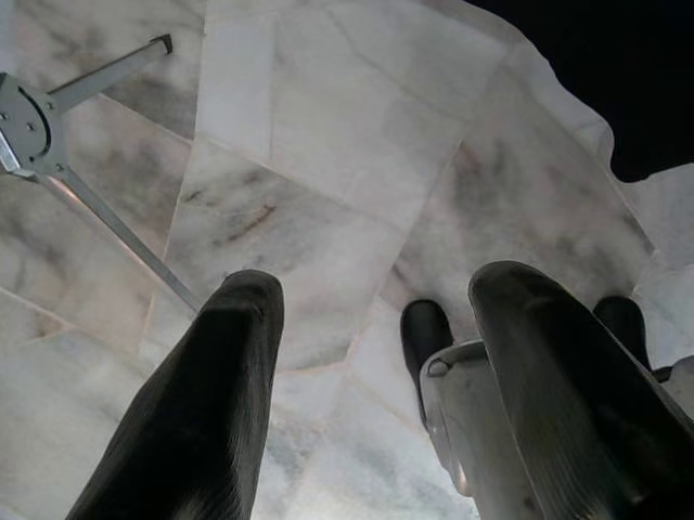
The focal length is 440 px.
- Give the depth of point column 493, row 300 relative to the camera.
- 90 mm
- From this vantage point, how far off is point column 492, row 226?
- 638 mm
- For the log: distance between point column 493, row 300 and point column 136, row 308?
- 693 mm
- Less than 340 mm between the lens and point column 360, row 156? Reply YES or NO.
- NO
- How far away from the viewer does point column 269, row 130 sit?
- 662 mm
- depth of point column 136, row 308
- 679 mm
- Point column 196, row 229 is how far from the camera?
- 672 mm
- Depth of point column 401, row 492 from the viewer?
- 643 mm
